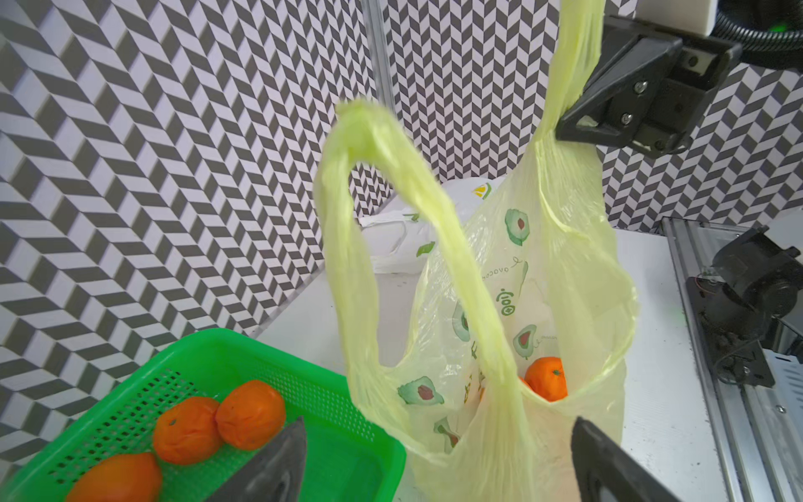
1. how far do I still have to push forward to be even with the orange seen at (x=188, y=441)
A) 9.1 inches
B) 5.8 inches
B) 5.8 inches
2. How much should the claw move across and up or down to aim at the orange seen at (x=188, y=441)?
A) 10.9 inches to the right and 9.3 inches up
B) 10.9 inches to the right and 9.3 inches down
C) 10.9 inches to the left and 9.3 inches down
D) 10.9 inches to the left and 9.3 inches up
C) 10.9 inches to the left and 9.3 inches down
